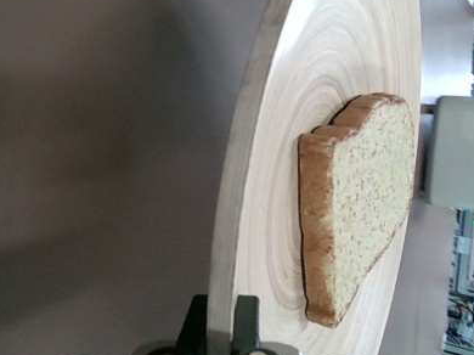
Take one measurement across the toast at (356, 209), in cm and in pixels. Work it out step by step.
Physical size ≈ 12.2 cm
Edge pixels: (356, 97), (356, 293)
Size in the image = 293 − 97 = 196 px
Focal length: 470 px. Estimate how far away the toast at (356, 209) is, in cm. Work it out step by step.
Distance = focal length × physical size ÷ size in the image = 470 × 12.2 ÷ 196 = 29.3 cm
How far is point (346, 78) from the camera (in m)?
0.276
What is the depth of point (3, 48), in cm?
20.8
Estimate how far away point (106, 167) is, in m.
0.267
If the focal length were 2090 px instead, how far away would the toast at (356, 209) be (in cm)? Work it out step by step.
Distance = focal length × physical size ÷ size in the image = 2090 × 12.2 ÷ 196 = 130.1 cm
